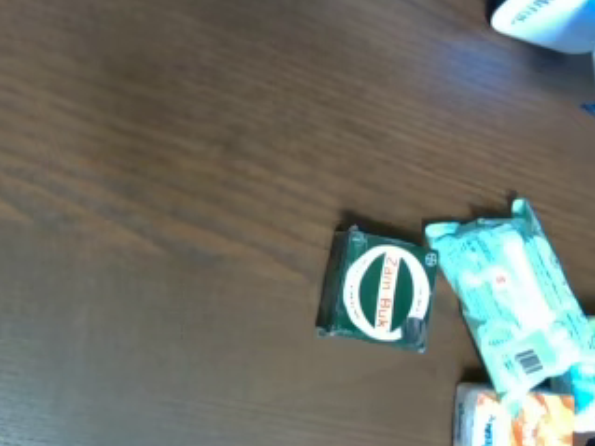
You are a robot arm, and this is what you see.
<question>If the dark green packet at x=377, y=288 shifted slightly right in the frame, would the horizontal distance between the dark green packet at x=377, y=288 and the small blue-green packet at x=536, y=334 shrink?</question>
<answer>Yes.</answer>
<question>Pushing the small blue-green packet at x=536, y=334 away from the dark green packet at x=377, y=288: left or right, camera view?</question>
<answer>Right.</answer>
